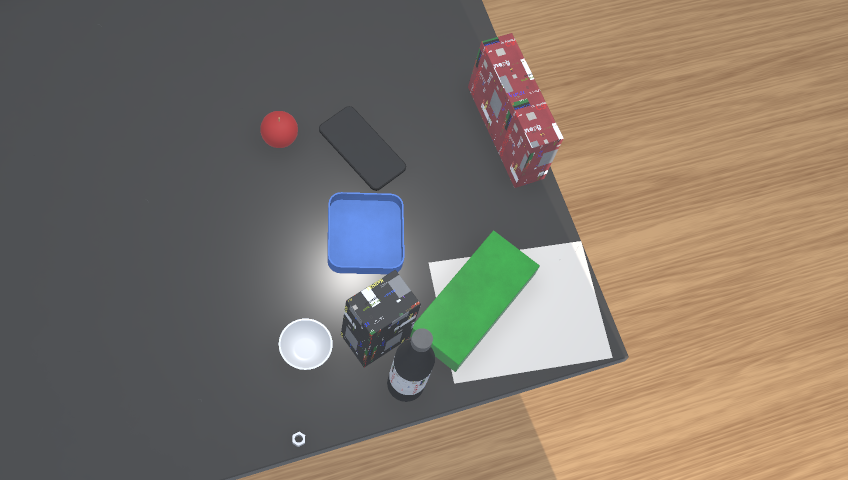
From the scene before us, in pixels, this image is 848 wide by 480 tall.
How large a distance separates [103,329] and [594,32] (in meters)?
1.613

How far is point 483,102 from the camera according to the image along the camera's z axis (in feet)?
6.499

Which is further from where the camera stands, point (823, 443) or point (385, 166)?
point (823, 443)

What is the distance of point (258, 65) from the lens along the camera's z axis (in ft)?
6.570

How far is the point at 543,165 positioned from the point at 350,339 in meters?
0.450

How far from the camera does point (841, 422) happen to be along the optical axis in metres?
2.556

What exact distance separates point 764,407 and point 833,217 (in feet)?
1.769

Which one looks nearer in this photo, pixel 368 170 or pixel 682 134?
pixel 368 170

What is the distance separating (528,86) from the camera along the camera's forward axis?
1873 millimetres

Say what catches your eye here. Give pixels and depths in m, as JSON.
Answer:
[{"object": "bowl", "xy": [305, 344], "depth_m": 1.806}, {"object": "bottle", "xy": [411, 366], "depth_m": 1.648}]

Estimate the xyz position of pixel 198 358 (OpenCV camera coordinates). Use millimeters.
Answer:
(-356, 187, 1780)

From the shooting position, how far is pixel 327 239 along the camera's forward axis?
1.886 m

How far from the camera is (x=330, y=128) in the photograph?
1960 millimetres

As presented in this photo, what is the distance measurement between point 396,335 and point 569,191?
1061 millimetres

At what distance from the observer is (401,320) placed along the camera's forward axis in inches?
66.73

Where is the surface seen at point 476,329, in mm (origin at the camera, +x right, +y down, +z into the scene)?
(84, 144, 1809)

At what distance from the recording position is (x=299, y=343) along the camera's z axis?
1805 mm

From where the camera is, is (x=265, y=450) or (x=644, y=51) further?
(x=644, y=51)
